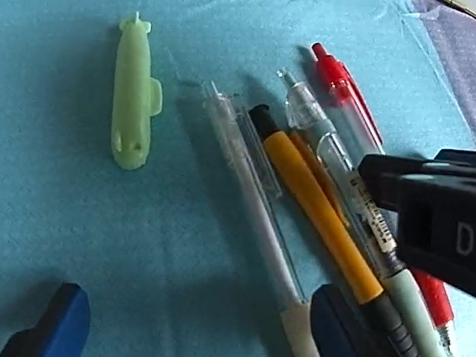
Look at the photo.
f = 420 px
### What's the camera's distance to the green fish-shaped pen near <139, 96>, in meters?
0.144

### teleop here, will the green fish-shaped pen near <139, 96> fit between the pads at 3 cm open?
Yep

